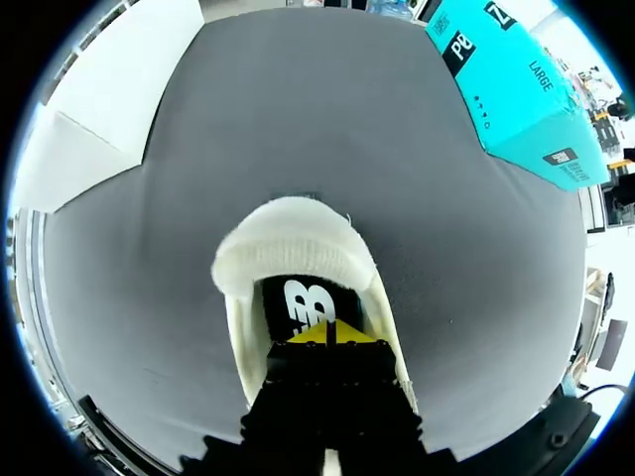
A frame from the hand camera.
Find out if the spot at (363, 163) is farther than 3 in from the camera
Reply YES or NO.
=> YES.
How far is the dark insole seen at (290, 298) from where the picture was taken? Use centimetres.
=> That's 12 cm.
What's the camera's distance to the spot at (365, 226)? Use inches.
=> 7 in or so.
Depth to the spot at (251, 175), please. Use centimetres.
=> 16 cm.
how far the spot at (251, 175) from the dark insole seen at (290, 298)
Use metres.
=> Around 0.11 m, point to point.
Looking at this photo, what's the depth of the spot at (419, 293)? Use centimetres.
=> Approximately 17 cm.
